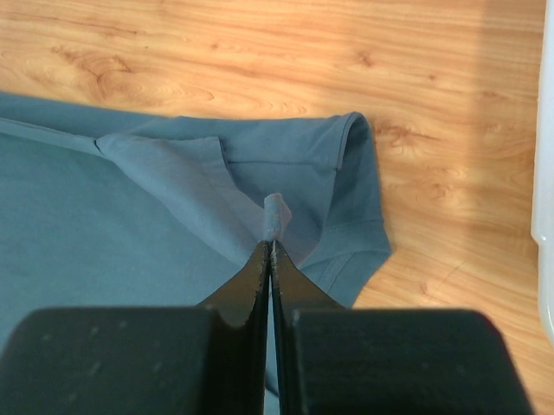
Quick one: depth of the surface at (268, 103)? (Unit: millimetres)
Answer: 310 mm
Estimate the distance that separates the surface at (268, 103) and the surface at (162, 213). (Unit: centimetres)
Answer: 14.5 cm
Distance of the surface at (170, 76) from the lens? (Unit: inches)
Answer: 13.6 in
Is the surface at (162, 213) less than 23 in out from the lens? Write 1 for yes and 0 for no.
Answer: 1
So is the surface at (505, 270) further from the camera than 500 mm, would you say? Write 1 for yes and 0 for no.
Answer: 0
